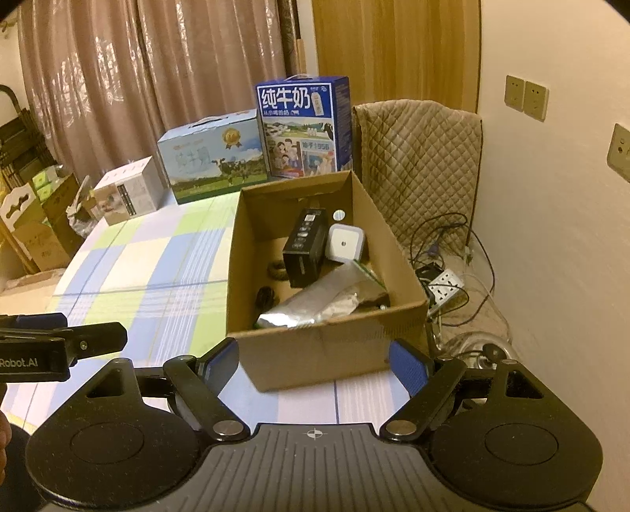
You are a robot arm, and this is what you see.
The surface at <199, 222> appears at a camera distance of 27 inches.
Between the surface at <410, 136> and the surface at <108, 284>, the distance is 34 inches.
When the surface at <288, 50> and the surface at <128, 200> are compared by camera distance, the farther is the surface at <288, 50>.
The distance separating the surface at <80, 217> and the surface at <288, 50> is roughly 52 inches.
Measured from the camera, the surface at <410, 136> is 29 inches away.
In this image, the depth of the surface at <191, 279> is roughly 22 inches.
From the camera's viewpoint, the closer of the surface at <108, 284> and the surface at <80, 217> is the surface at <108, 284>.
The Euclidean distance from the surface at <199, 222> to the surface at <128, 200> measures 10 inches.
